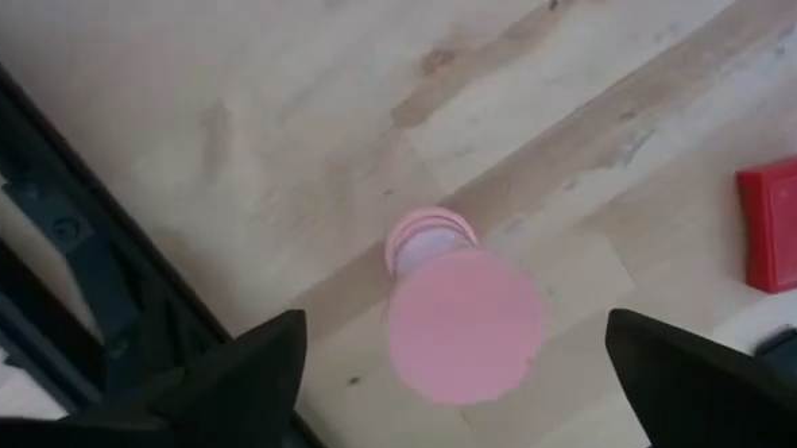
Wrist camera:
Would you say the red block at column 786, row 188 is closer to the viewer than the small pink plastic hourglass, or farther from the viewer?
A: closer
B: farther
B
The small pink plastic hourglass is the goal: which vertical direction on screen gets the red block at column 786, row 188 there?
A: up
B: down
B
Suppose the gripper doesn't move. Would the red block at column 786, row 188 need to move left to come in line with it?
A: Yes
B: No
A
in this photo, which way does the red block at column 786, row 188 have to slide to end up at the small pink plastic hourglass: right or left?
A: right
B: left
B
